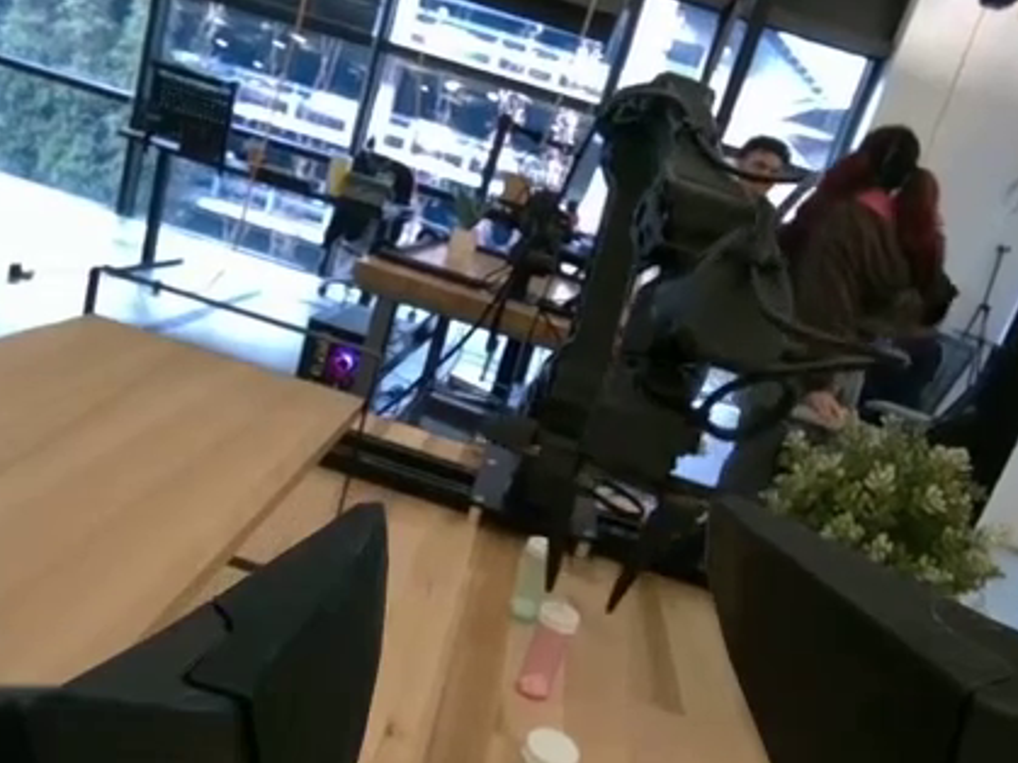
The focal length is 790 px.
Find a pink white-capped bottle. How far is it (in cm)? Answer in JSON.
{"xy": [555, 618], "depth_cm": 50.9}
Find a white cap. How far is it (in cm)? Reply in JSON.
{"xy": [550, 752], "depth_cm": 38.2}
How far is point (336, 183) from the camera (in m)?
3.795
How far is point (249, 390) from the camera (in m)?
0.480
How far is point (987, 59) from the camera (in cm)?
415.4
